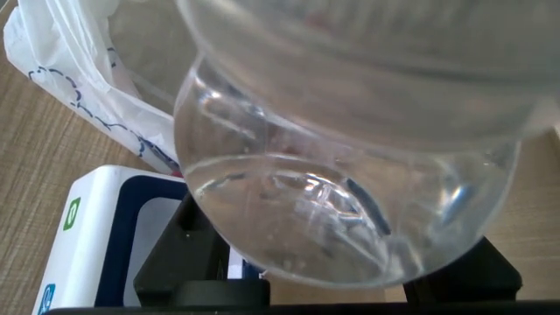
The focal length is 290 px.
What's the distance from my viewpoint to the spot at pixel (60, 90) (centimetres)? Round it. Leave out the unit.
19
